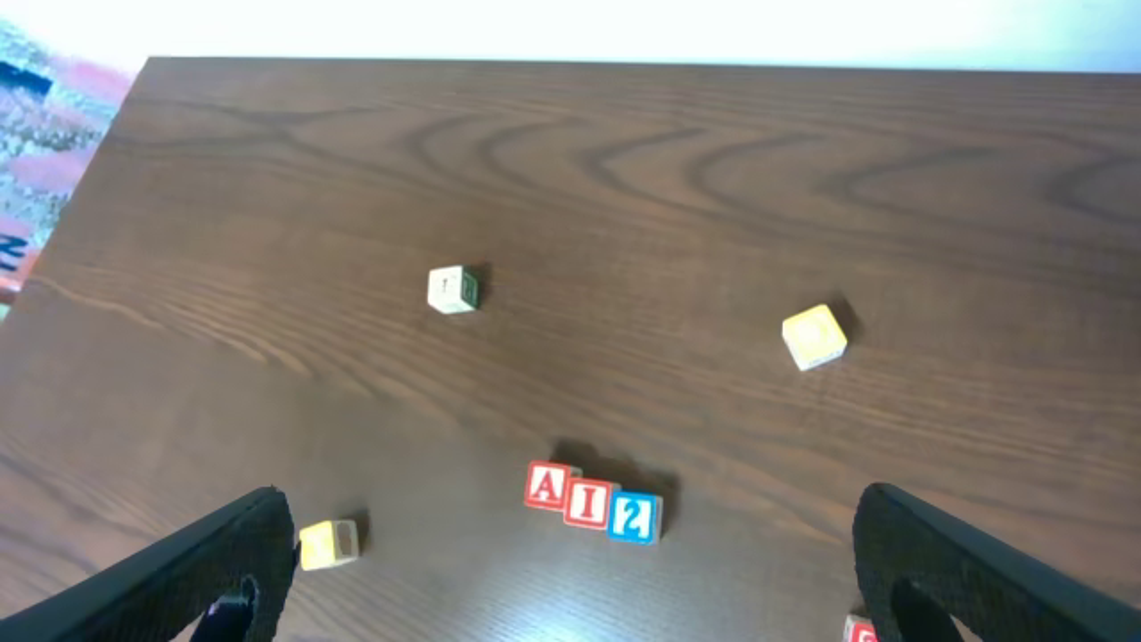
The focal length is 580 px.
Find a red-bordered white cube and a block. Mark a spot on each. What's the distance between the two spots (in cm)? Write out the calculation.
Red-bordered white cube: pixel (589, 491), depth: about 38.6 cm
Block: pixel (635, 507), depth: about 37.3 cm
Offset in the image plane: about 3.0 cm
Depth offset = 38.6 - 37.3 = 1.3 cm
Distance = sqrt(offset in the image plane^2 + depth offset^2) = sqrt(3.0^2 + 1.3^2) = 3.3 cm
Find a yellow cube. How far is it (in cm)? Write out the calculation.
Position in the image: (813, 337)
Edges: (802, 313), (826, 361)
Size in the image = sqrt((826 - 802)^2 + (361 - 313)^2) = 54 px
Real size: about 3.4 cm
Distance from the camera = focal length * real size / size in the image = 580 * 3.4 / 54 = 36.5 cm
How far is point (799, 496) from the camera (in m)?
0.37
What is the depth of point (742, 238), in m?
0.44
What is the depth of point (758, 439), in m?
0.39
